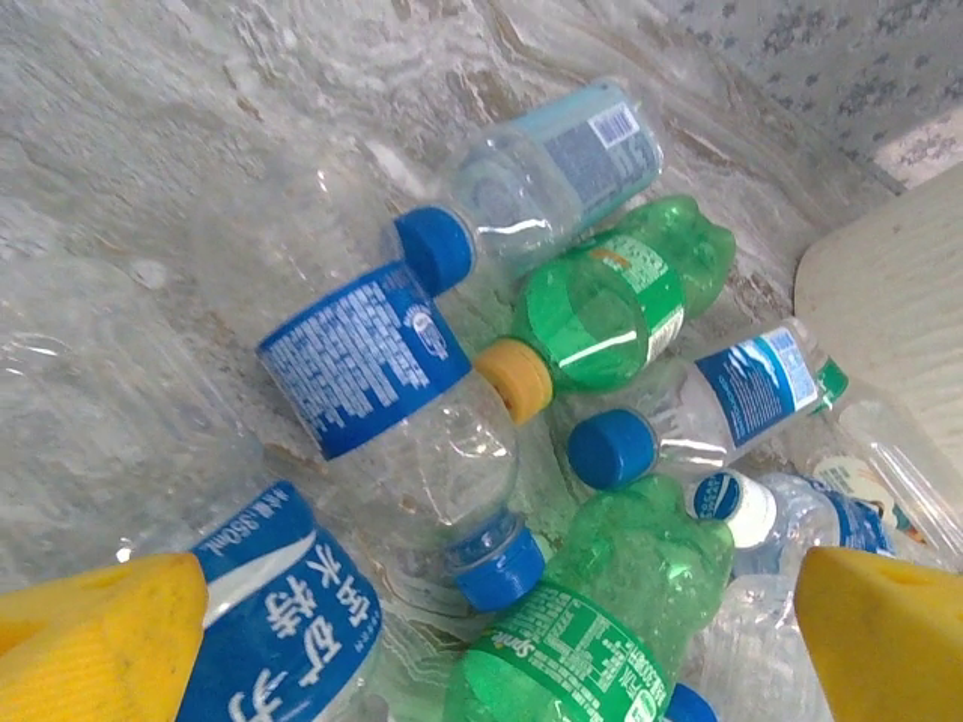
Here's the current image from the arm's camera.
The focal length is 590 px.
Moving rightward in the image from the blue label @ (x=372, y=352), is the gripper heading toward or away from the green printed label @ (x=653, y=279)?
toward
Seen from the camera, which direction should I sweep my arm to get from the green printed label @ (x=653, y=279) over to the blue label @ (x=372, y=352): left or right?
left
